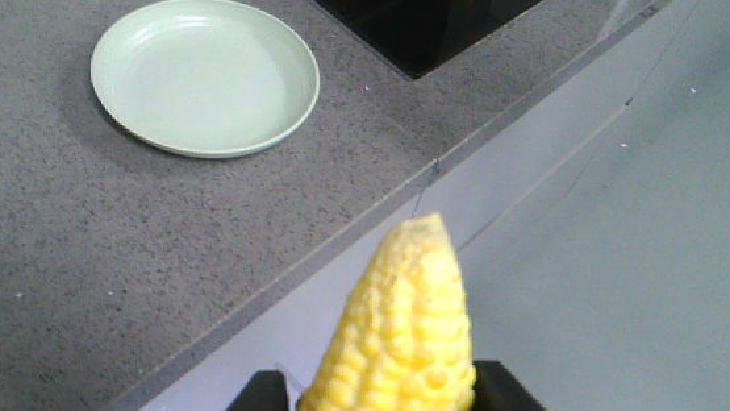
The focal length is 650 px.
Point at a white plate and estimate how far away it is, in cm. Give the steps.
Location: (204, 77)
Edges: (91, 77), (318, 77)
Size in the image = 318 - 91 = 227 px
Physical size ≈ 19.8 cm
Depth = focal length · physical size / size in the image = 650 · 19.8 / 227 = 56.7 cm
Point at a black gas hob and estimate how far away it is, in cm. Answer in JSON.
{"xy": [421, 9], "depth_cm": 73.9}
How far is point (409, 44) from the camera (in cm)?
70.2
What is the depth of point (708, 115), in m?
2.158
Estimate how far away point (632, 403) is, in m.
1.510
